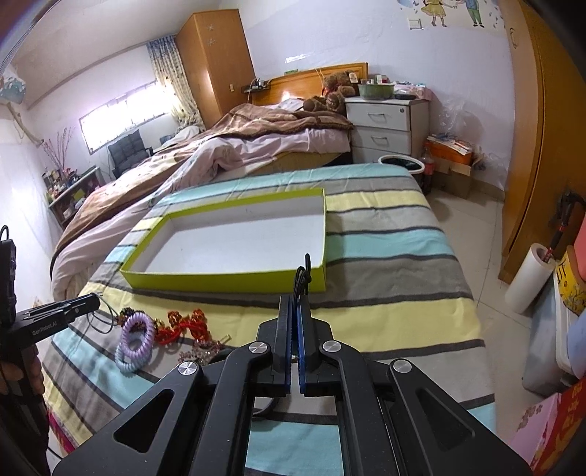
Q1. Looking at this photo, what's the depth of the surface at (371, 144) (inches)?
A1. 45.3 in

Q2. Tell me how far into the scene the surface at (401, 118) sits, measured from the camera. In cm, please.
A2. 91.6 cm

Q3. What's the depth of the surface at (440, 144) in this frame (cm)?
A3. 101.1 cm

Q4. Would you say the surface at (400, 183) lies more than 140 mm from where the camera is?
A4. Yes

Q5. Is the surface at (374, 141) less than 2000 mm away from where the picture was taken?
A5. Yes

